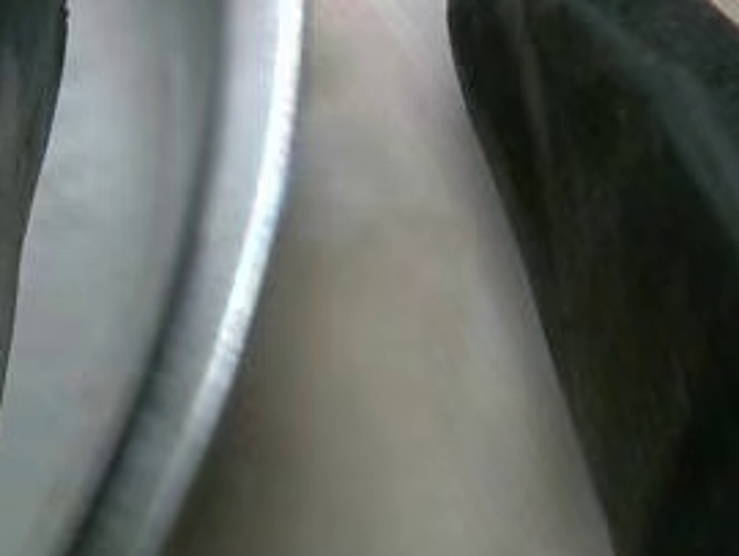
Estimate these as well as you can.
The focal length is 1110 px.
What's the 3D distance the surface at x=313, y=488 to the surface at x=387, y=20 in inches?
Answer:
1.9
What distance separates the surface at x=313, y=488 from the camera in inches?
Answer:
3.7
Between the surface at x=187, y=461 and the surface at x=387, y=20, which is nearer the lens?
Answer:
surface at x=187, y=461
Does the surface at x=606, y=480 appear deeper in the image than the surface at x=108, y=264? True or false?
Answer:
False.
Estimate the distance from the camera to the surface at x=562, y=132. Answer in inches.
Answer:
3.0
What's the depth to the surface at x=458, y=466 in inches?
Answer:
3.6
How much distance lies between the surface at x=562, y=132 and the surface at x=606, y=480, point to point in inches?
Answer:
0.9
